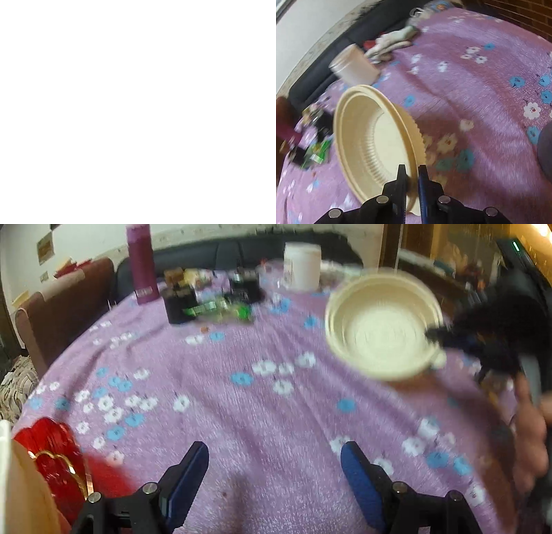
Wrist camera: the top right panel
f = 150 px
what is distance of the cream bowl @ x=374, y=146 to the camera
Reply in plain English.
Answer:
The range from the camera to the cream bowl @ x=374, y=146 is 17.7 centimetres.
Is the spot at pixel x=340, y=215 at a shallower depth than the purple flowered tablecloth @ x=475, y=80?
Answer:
Yes
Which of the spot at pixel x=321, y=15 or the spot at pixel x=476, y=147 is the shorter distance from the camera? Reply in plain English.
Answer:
Of the spot at pixel x=321, y=15 and the spot at pixel x=476, y=147, the one in front from the camera's view is the spot at pixel x=476, y=147.
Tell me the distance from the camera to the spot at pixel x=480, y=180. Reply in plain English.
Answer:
The range from the camera to the spot at pixel x=480, y=180 is 13.6 centimetres.
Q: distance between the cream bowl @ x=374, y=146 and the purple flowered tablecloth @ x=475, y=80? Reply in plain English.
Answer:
From the cream bowl @ x=374, y=146 to the purple flowered tablecloth @ x=475, y=80 it is 16.7 centimetres.
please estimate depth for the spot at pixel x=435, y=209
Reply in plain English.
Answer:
Looking through the camera, the spot at pixel x=435, y=209 is about 6.8 centimetres away.
